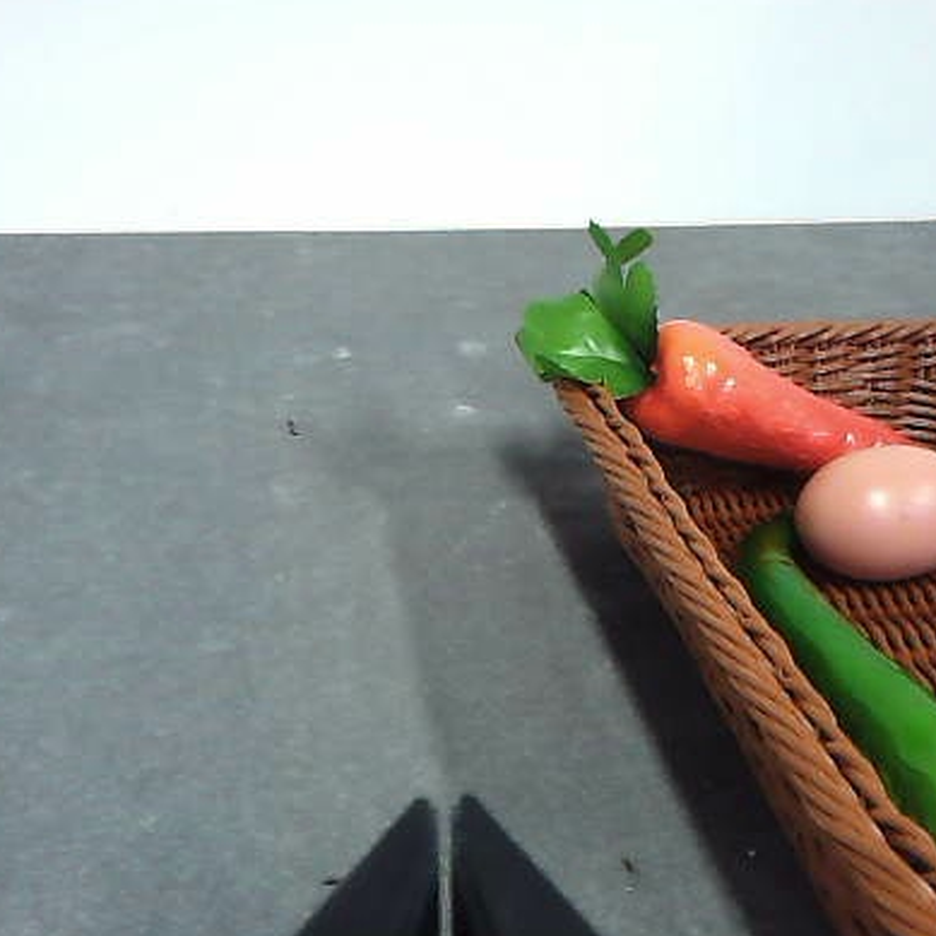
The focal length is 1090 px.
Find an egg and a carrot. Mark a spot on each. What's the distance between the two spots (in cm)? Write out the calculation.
Egg: pixel (889, 508), depth ≈ 34.4 cm
Carrot: pixel (756, 407), depth ≈ 37.6 cm
Gap across the image ≈ 4.9 cm
Depth gap = 37.6 - 34.4 = 3.2 cm
Total distance = sqrt(gap across the image^2 + depth gap^2) = sqrt(4.9^2 + 3.2^2) = 5.9 cm
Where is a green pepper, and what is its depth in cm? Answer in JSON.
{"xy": [889, 706], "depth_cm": 26.4}
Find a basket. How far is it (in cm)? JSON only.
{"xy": [792, 780], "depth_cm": 21.7}
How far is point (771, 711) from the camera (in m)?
0.23
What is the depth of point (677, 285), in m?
0.67
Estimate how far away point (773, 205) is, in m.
0.79
